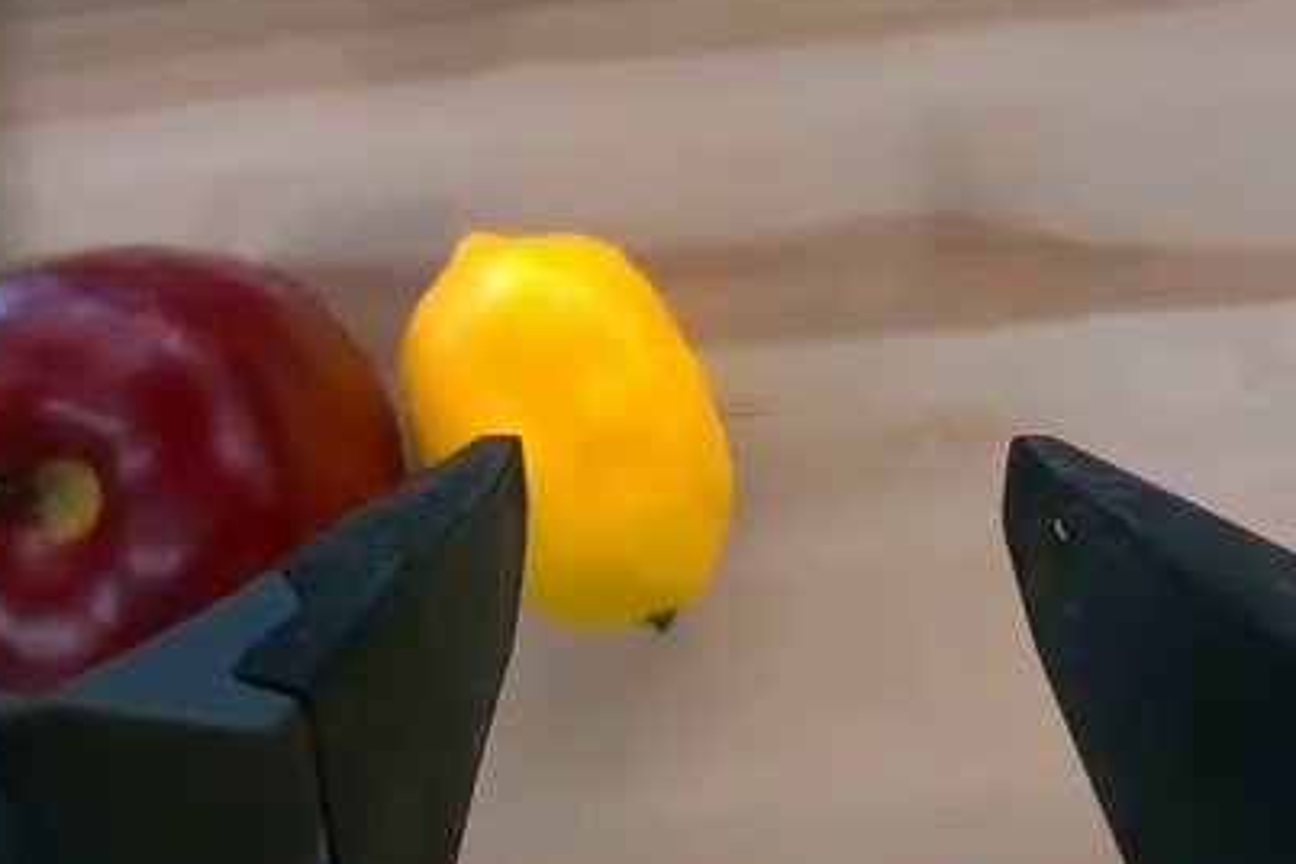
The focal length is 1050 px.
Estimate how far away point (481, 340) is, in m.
0.162
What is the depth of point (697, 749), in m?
0.200
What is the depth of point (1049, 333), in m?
0.198
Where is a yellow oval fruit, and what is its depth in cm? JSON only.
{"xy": [543, 359], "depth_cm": 16.1}
